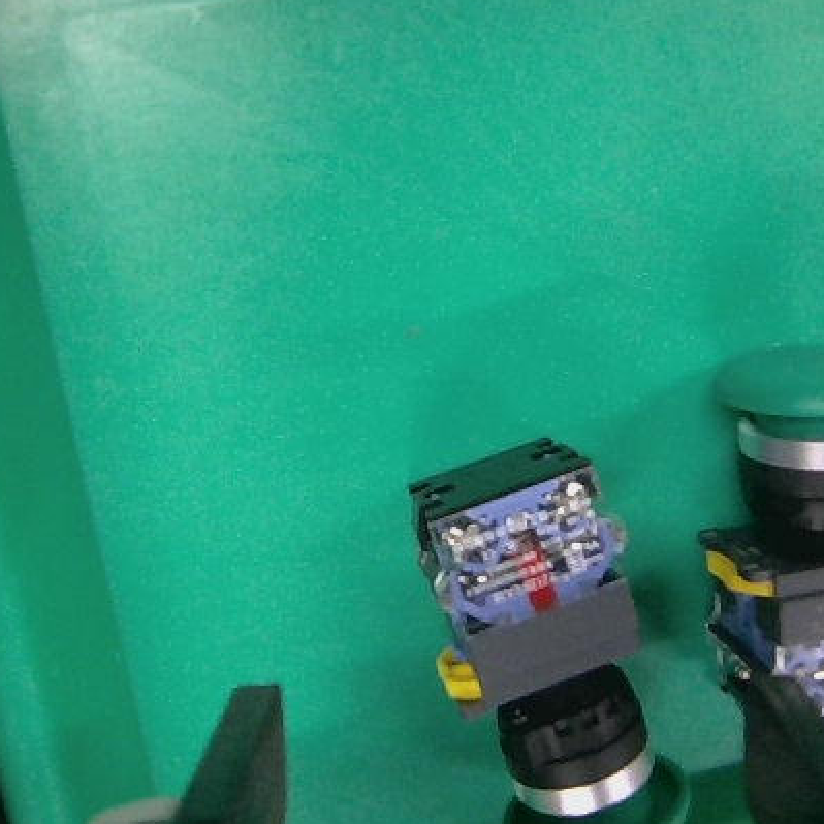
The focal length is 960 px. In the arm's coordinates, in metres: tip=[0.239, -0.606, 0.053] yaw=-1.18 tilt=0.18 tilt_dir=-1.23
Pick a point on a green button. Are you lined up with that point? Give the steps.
Green button: at (527, 591)
Going straight down, the gripper lands at: (485, 671)
Gap right in the picture: about 0.008 m
Gap up in the picture: about 0.015 m
Picture right, in the arm's axes = (cos(yaw), sin(yaw)) = (cos(-1.18), sin(-1.18)) = (0.381, -0.925)
Picture up, in the arm's axes = (-sin(yaw), cos(yaw)) = (0.925, 0.381)
Move = gap right * picture right + gap up * picture up = 0.008 * (0.381, -0.925) + 0.015 * (0.925, 0.381) = (0.017, -0.002) m
New position = tip + move = (0.239, -0.606) + (0.017, -0.002) = (0.256, -0.608) m
Length of the move = sqrt(0.017^2 + (-0.002)^2) = 0.017 m
Lined up (within 0.02 m)? 0.017 < 0.02, so yes
